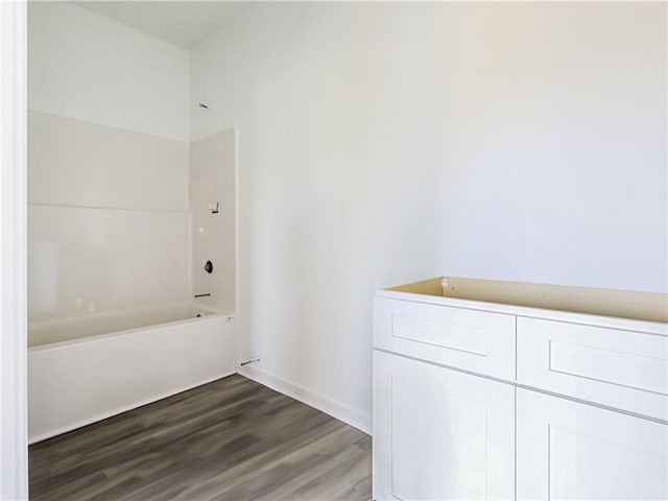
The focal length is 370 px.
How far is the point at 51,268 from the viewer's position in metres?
2.72

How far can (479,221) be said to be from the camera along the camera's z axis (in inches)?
66.0

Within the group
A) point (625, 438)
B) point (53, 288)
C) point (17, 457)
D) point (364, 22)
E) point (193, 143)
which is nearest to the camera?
point (17, 457)

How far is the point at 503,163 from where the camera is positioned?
1605mm

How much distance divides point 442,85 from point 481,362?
4.36 feet

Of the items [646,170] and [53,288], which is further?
[53,288]

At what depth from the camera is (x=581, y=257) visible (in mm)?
1415

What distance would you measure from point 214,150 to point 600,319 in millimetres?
3038

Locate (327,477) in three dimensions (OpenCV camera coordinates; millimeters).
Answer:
(-31, 1050, 1691)

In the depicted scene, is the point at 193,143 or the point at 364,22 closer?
the point at 364,22

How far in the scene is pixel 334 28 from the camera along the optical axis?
2229 millimetres

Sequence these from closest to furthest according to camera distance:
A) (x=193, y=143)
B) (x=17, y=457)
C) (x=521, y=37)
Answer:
(x=17, y=457) < (x=521, y=37) < (x=193, y=143)

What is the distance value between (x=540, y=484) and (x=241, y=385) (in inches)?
84.1

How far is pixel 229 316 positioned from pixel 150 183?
1443 mm

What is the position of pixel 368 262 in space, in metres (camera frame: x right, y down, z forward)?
(0.20, 0.07, 2.11)

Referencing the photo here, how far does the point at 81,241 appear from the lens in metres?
2.88

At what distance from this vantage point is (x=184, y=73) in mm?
3463

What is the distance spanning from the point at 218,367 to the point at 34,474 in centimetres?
126

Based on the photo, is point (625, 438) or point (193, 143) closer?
point (625, 438)

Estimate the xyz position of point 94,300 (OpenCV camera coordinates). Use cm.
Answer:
(-193, 40, 295)

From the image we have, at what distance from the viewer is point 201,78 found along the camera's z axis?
11.0 ft

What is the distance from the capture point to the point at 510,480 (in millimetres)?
1082

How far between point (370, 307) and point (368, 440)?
723 mm
